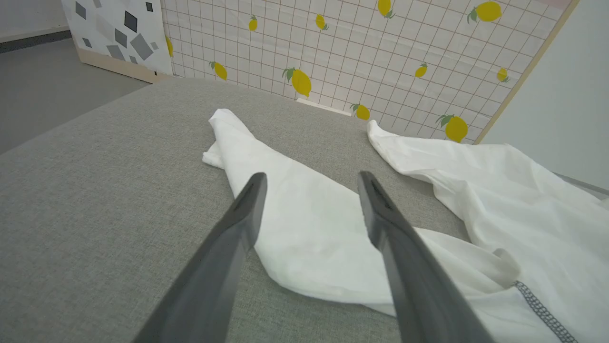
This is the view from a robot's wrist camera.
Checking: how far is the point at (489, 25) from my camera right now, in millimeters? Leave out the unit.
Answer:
642
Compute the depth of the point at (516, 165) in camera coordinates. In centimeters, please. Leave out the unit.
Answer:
29.1
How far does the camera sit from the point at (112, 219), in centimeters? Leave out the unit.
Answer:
17.8
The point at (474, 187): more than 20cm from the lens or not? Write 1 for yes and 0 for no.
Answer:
1
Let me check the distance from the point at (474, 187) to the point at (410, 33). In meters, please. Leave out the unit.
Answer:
0.638
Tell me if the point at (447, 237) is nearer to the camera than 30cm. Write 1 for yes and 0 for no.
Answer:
1
